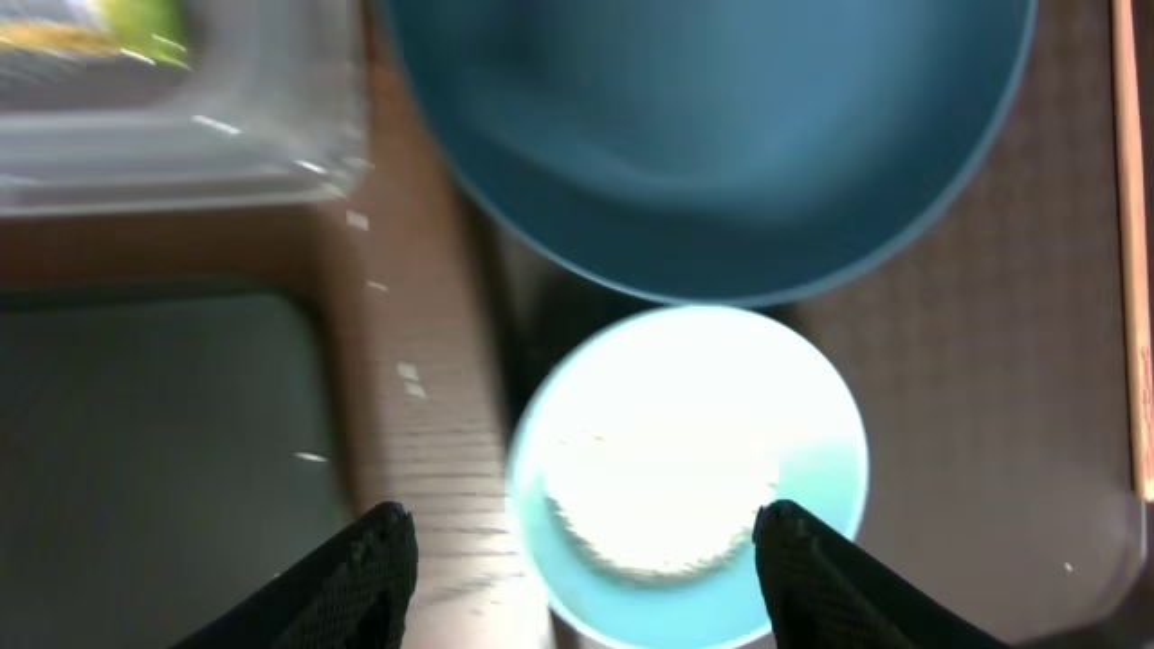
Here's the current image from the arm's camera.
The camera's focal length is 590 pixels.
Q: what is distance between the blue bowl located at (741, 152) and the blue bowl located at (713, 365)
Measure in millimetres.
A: About 82 millimetres
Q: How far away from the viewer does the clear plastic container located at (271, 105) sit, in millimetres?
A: About 204 millimetres
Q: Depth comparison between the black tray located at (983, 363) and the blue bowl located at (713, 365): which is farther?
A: The black tray
